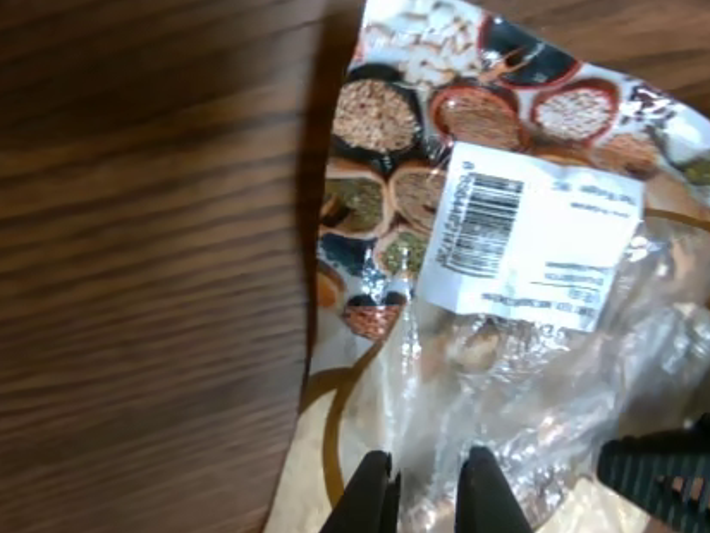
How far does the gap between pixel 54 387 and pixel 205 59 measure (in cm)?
9.2

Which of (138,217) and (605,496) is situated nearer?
(138,217)

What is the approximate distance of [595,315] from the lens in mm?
147

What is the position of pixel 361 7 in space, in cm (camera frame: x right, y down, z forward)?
(0.2, -5.7, 12.6)

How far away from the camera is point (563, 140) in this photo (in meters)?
0.13

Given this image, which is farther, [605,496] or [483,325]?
[605,496]

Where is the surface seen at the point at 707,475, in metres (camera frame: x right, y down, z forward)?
(0.098, 0.058, 0.144)

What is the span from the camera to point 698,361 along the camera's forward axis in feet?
0.53

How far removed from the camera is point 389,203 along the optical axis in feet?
0.44

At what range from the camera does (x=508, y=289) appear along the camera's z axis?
13.9 centimetres

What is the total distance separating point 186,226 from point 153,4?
0.05m

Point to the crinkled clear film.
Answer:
(588, 385)

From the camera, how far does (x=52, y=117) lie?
12.4cm

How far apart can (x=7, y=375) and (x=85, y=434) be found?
1.00 inches

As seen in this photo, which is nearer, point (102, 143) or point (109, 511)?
point (102, 143)

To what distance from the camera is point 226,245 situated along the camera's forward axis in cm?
14.2

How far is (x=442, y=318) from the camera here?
14.3 centimetres
